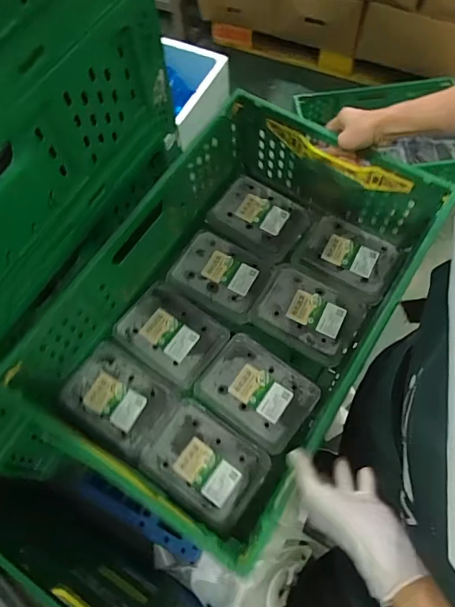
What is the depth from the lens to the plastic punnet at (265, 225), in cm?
82.6
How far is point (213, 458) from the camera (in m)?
0.630
